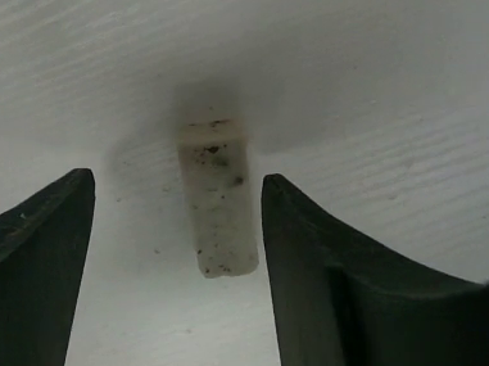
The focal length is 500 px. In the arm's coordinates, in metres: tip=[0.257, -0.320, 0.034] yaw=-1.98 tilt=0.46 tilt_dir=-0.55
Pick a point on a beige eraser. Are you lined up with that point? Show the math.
Beige eraser: pixel (214, 147)
Going straight down, the gripper lands at: (174, 171)
Error right in the image ≈ 0.012 m
Error up in the image ≈ 0.010 m
Image right, in the arm's axes = (cos(yaw), sin(yaw)) = (cos(-1.98), sin(-1.98)) = (-0.398, -0.917)
Image up, in the arm's axes = (-sin(yaw), cos(yaw)) = (0.917, -0.398)
Move = error right · image right + error up · image up = 0.012 · (-0.398, -0.917) + 0.010 · (0.917, -0.398) = (0.004, -0.015) m
Target = tip + move = (0.257, -0.320) + (0.004, -0.015) = (0.261, -0.335) m
Distance to move = √(0.004² + (-0.015)²) = 0.016 m
Lined up (within 0.02 m)? 0.016 < 0.02, so yes
